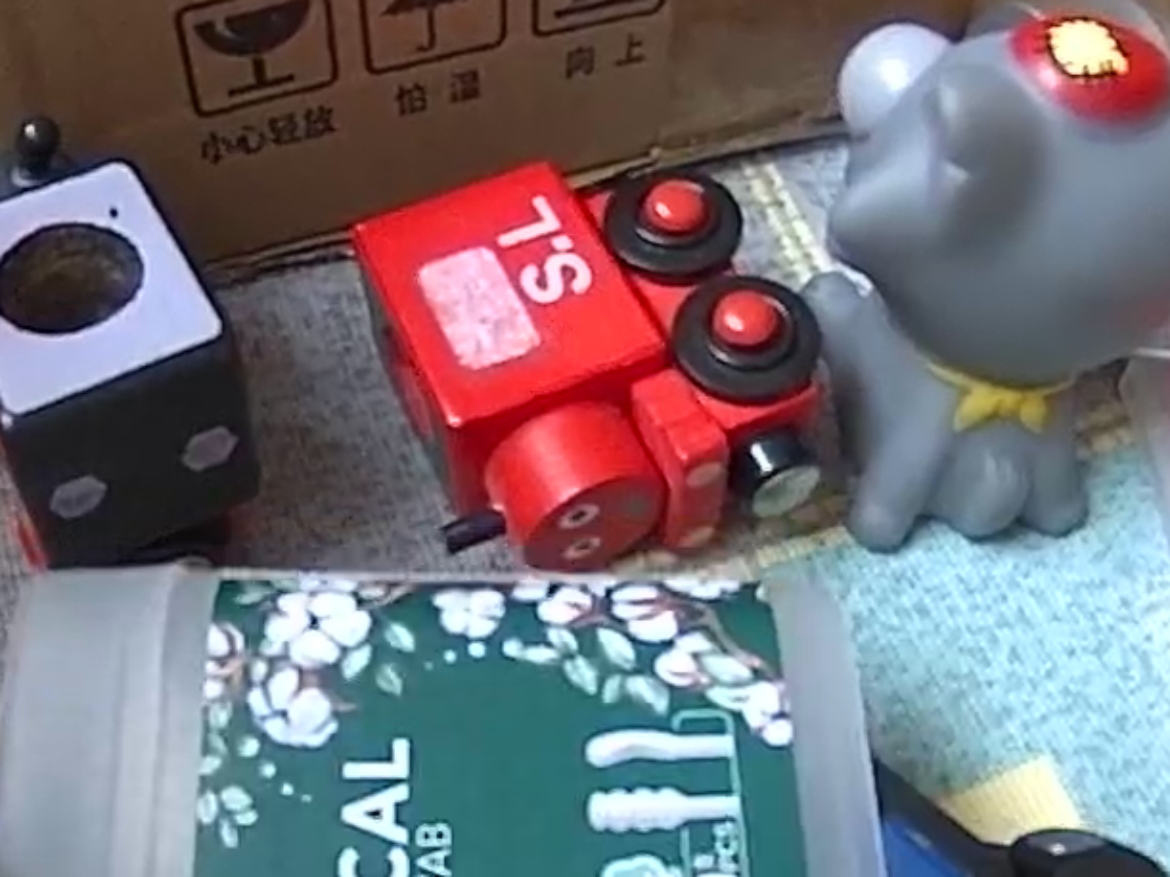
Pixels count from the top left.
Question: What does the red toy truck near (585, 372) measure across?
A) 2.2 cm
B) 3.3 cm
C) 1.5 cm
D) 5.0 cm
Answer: D

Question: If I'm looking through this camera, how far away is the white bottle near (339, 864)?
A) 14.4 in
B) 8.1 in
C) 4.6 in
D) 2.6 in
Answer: C

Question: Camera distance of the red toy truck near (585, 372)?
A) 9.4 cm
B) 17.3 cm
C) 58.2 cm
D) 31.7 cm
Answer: B

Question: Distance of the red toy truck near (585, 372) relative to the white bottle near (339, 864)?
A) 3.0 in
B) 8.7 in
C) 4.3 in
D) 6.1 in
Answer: A

